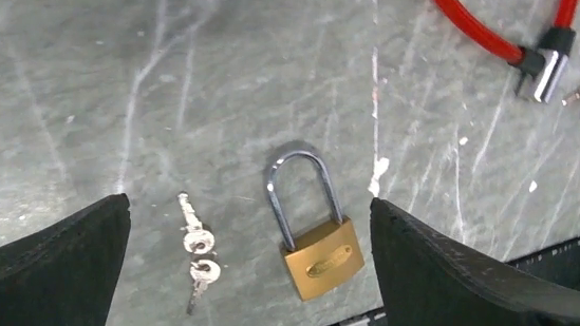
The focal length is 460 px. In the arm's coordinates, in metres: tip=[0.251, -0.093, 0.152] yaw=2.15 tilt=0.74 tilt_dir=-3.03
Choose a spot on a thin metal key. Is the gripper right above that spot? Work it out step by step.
Thin metal key: at (203, 267)
Spot straight below the gripper: (167, 129)
Error right in the image ≈ 0.020 m
Error up in the image ≈ -0.097 m
Image right, in the arm's axes = (cos(yaw), sin(yaw)) = (cos(2.15), sin(2.15)) = (-0.547, 0.837)
Image up, in the arm's axes = (-sin(yaw), cos(yaw)) = (-0.837, -0.547)
Move = error right × image right + error up × image up = 0.020 × (-0.547, 0.837) + (-0.097) × (-0.837, -0.547) = (0.070, 0.070) m
Goal = tip + move = (0.251, -0.093) + (0.070, 0.070) = (0.321, -0.023) m
Length of the move = √(0.070² + 0.070²) = 0.099 m
Lined up (within 0.02 m)? 0.099 ≥ 0.02, so no
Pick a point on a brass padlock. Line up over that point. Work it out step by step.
Brass padlock: at (321, 253)
Spot straight below the gripper: (167, 129)
Error right in the image ≈ 0.104 m
Error up in the image ≈ -0.094 m
Image right, in the arm's axes = (cos(yaw), sin(yaw)) = (cos(2.15), sin(2.15)) = (-0.547, 0.837)
Image up, in the arm's axes = (-sin(yaw), cos(yaw)) = (-0.837, -0.547)
Move = error right × image right + error up × image up = 0.104 × (-0.547, 0.837) + (-0.094) × (-0.837, -0.547) = (0.022, 0.138) m
Goal = tip + move = (0.251, -0.093) + (0.022, 0.138) = (0.273, 0.045) m
Length of the move = √(0.022² + 0.138²) = 0.140 m
Lined up already (within 0.02 m)? 0.140 ≥ 0.02, so no
